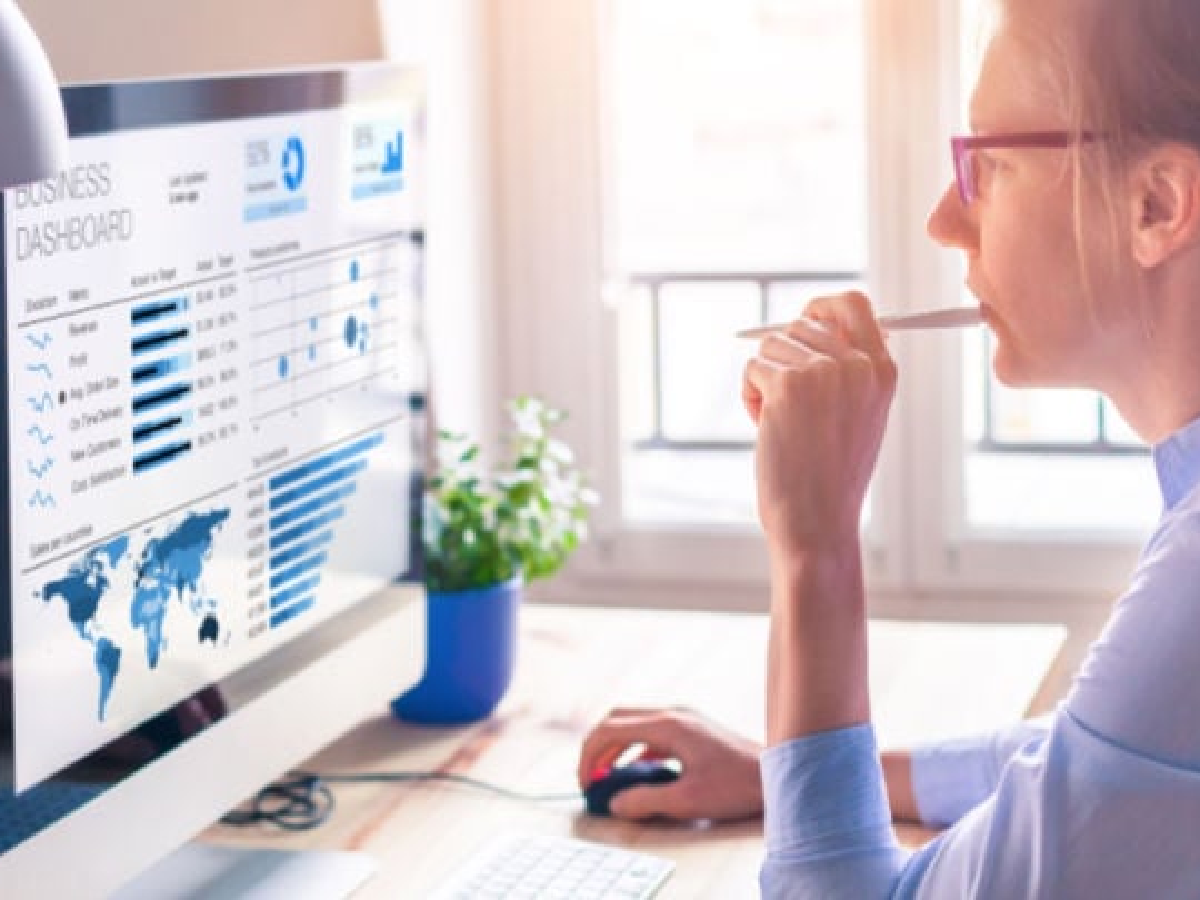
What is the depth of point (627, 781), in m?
1.77
